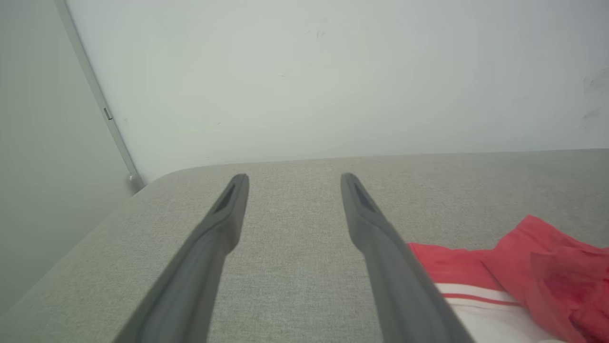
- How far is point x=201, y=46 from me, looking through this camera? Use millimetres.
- 609 millimetres
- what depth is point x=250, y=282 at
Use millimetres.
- 243 millimetres
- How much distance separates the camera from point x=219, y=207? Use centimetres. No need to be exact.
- 9 centimetres
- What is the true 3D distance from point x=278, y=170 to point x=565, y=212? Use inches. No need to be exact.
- 17 inches
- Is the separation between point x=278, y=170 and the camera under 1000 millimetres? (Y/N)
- Y
